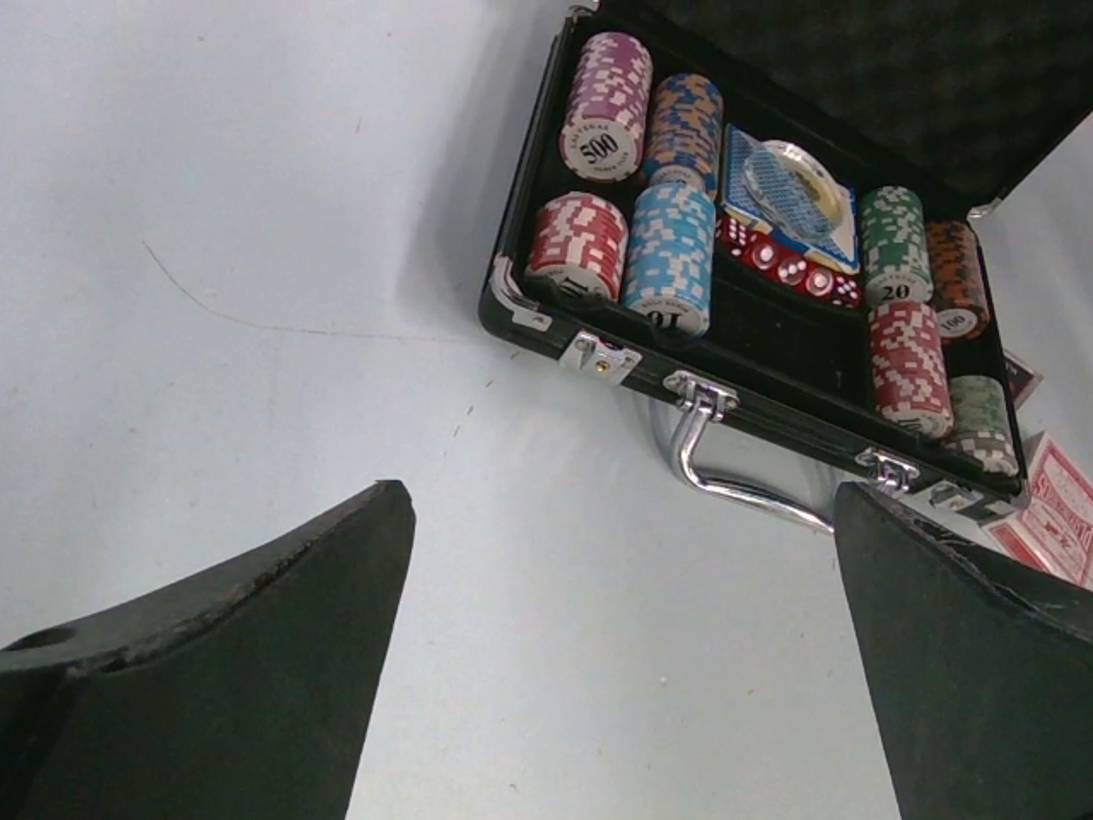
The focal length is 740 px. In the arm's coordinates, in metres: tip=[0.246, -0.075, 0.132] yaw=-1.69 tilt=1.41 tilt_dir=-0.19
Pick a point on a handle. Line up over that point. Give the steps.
Handle: pixel (706, 400)
Going straight down, the gripper lands at: (451, 630)
Gap right in the image ≈ 0.087 m
Gap up in the image ≈ 0.097 m
Image right, in the arm's axes = (cos(yaw), sin(yaw)) = (cos(-1.69), sin(-1.69)) = (-0.119, -0.993)
Image up, in the arm's axes = (-sin(yaw), cos(yaw)) = (0.993, -0.119)
Move = gap right × image right + gap up × image up = 0.087 × (-0.119, -0.993) + 0.097 × (0.993, -0.119) = (0.086, -0.098) m
Target = tip + move = (0.246, -0.075) + (0.086, -0.098) = (0.332, -0.173) m
Distance to move = √(0.086² + (-0.098)²) = 0.130 m
Lined up before the move (within 0.02 m)? 0.130 ≥ 0.02, so no
